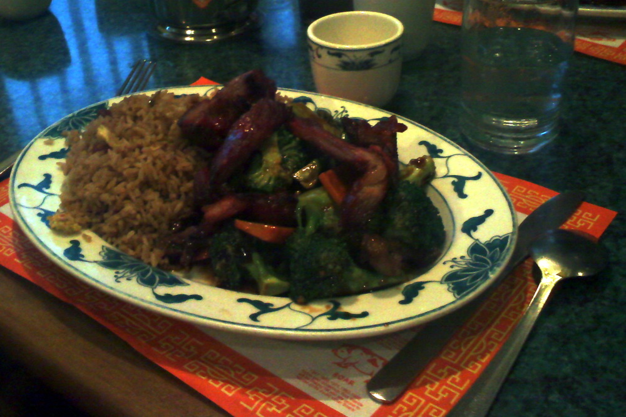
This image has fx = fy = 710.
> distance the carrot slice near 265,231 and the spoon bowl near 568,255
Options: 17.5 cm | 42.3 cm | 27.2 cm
17.5 cm
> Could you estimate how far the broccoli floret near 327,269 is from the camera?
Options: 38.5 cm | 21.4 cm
38.5 cm
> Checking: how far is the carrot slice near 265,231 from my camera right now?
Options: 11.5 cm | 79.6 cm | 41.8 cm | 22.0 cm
41.8 cm
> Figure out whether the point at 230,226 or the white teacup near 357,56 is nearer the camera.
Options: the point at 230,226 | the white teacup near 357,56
the point at 230,226
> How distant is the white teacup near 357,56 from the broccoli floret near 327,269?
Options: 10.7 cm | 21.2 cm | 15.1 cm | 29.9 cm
21.2 cm
